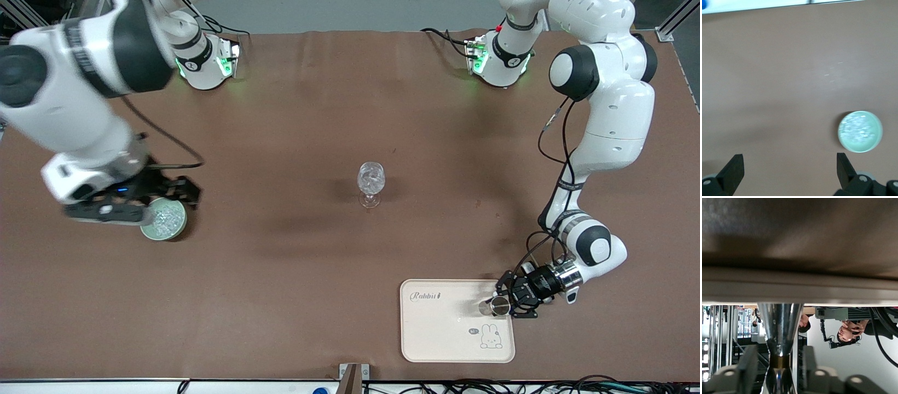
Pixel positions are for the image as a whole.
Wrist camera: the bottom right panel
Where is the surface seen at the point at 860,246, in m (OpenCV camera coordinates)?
(0.021, -0.017, 0.072)

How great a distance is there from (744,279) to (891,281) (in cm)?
8.2

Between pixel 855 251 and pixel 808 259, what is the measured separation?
1.8cm

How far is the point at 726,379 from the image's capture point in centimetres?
11.2

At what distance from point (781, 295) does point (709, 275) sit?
0.028 meters

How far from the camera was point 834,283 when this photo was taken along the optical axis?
9.4 cm

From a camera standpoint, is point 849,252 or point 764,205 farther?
point 849,252

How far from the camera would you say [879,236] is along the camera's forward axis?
0.066 meters

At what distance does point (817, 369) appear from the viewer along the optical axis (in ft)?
0.407

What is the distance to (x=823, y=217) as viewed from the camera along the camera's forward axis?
53 mm

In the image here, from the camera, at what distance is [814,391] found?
0.329 ft

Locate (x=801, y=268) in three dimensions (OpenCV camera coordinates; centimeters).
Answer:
(0.1, -1.2, 8.9)

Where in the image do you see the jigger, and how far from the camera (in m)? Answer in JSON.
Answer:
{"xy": [780, 322], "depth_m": 0.101}

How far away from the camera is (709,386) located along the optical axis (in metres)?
0.113

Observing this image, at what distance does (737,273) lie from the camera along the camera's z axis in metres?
0.075

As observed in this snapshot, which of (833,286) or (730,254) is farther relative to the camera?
(833,286)

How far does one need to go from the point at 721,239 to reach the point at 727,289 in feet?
0.064

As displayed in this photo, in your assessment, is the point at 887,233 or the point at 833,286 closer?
the point at 887,233
